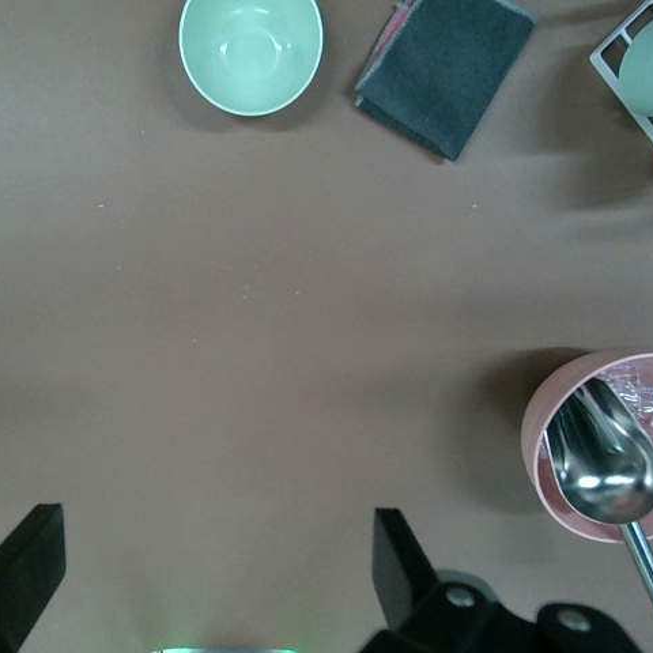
Getting the TCP in line with the green bowl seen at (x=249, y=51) takes 0 inches right and 11 inches up.
